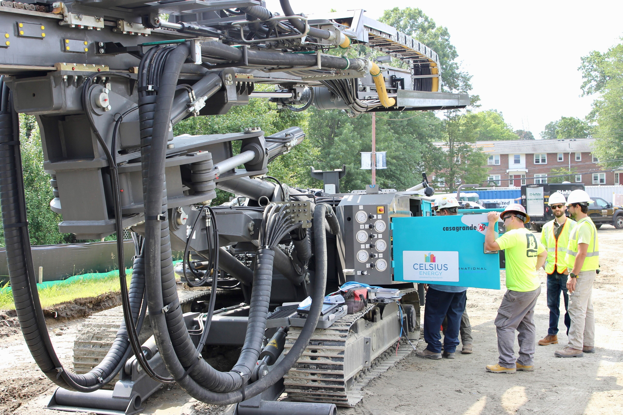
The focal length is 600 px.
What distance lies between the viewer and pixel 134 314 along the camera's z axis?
16.0ft

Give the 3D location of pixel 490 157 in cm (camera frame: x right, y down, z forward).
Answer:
(2037, -566, 6829)

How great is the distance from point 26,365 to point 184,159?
17.2ft

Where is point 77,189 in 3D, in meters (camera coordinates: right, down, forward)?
(-1.35, -0.10, 3.45)

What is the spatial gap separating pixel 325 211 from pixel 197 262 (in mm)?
2325

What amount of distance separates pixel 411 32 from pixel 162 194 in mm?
48396

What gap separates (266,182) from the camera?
6160 mm

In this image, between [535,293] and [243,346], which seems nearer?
[243,346]

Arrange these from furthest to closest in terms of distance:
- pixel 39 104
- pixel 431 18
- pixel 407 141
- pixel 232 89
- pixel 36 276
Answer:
pixel 431 18 > pixel 407 141 > pixel 36 276 > pixel 232 89 > pixel 39 104

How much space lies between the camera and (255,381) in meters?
4.73

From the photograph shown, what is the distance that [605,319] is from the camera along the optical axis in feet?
32.6

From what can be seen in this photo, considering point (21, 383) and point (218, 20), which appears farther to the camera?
point (21, 383)

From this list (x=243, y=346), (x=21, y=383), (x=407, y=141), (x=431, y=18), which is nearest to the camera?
(x=243, y=346)

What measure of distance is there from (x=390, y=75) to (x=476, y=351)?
389 cm

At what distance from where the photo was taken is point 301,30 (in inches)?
177

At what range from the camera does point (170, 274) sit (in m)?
3.36

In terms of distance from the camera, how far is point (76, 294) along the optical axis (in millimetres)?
10912

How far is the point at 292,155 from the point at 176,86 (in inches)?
656

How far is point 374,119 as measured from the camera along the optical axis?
28.5 m

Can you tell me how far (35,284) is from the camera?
3.46 m

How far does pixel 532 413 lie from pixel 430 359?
2131 millimetres

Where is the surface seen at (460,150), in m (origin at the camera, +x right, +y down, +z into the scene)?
(11.84, -4.57, 47.72)

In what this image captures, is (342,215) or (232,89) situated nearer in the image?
(232,89)
